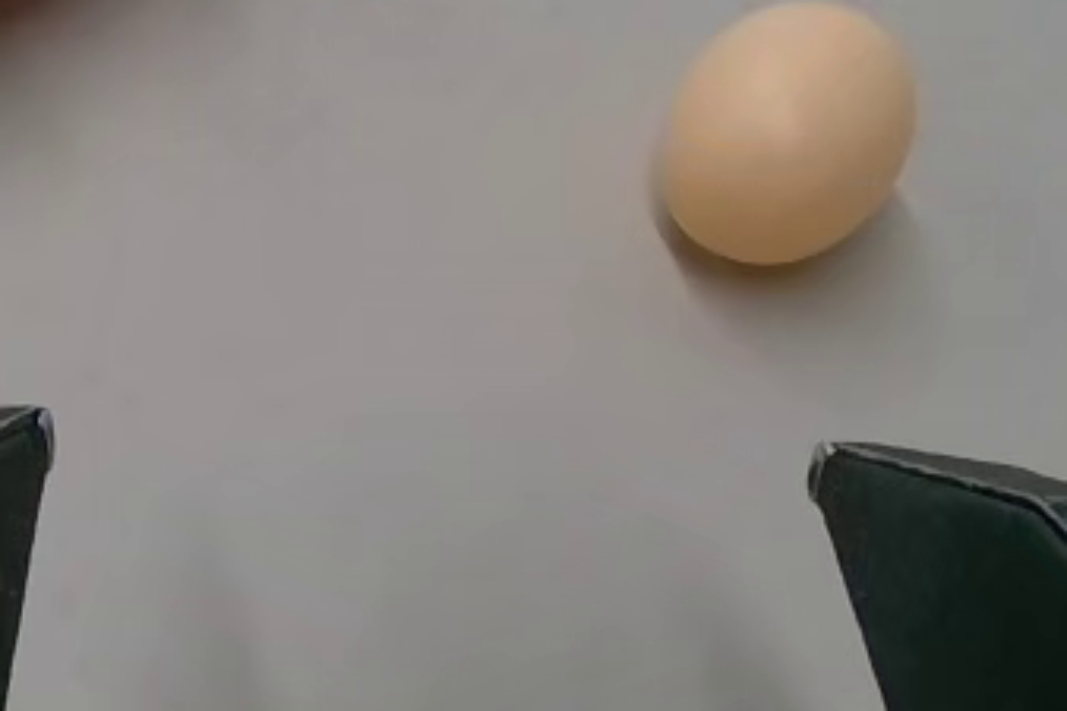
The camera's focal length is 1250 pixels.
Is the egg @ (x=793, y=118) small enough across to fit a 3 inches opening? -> yes
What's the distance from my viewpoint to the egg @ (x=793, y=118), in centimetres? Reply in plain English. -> The distance from the camera to the egg @ (x=793, y=118) is 18.9 centimetres.
